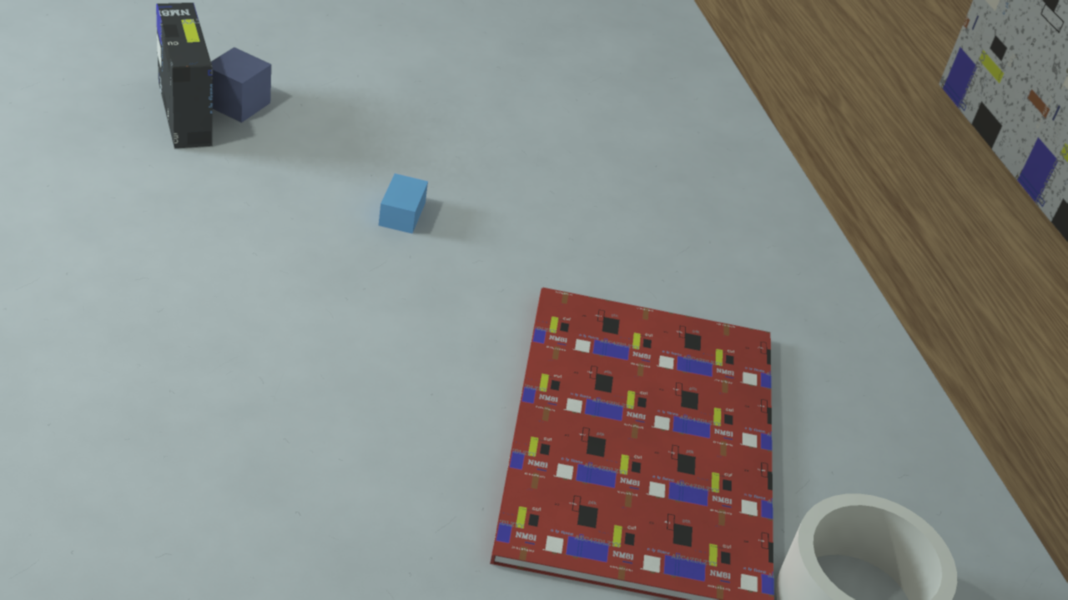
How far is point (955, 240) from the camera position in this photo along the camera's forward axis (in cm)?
230.0

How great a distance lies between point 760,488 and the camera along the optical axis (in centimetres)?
87.6

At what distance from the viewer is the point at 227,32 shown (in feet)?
3.916

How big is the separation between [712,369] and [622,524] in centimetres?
16.2

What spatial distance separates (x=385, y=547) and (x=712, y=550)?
19.6cm

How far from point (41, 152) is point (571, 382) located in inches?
17.38

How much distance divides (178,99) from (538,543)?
453 millimetres

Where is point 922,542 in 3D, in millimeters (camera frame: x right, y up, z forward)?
(231, -144, 818)

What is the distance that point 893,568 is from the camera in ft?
2.775

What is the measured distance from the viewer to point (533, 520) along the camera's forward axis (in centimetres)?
82.8

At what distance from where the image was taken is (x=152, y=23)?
46.71 inches

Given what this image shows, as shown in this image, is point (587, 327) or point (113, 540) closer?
point (113, 540)

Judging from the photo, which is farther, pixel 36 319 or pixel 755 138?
pixel 755 138

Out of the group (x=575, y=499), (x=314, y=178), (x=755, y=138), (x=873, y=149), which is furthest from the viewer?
(x=873, y=149)

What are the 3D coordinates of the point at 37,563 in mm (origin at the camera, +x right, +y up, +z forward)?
(-275, -146, 764)

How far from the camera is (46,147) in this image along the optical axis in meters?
1.038

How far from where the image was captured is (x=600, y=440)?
88.6 cm
